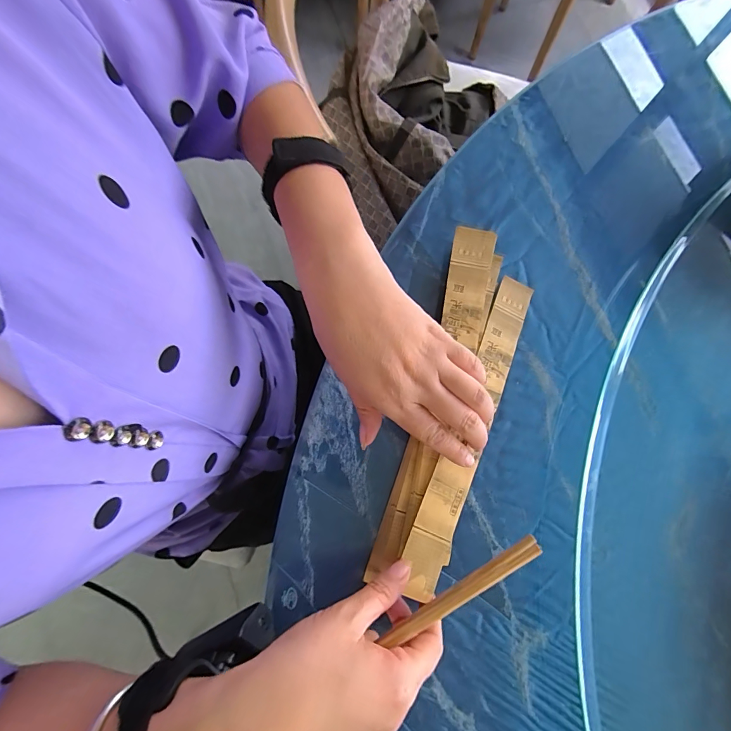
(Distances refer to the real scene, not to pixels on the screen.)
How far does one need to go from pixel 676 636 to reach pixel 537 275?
0.957 feet

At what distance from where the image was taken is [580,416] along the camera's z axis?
324 mm

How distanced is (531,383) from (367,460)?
153mm

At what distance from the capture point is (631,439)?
323 millimetres

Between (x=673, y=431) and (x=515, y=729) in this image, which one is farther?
(x=673, y=431)

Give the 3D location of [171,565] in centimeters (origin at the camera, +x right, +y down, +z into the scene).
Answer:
(-28.7, 29.6, 56.7)

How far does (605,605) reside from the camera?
0.968 feet

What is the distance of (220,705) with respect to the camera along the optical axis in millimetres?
190

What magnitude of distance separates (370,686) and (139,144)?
331 millimetres

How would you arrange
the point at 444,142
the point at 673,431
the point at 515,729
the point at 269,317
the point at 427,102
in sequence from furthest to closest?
the point at 427,102 → the point at 444,142 → the point at 269,317 → the point at 673,431 → the point at 515,729

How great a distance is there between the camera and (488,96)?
682 mm

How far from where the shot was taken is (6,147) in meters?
0.156

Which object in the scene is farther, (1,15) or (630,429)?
(630,429)

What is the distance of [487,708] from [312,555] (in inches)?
6.55

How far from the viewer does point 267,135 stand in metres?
0.295

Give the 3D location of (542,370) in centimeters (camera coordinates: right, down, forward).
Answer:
(15.2, 0.4, 32.8)

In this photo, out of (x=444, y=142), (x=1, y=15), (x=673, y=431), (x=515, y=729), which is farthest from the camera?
(x=444, y=142)

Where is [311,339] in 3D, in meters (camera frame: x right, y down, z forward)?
(-0.075, -0.036, 0.535)

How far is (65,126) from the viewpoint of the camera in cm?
18.4

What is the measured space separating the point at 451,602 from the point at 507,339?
199 millimetres

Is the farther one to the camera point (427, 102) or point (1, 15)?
point (427, 102)

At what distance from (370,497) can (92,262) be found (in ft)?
0.786

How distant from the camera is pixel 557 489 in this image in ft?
1.022
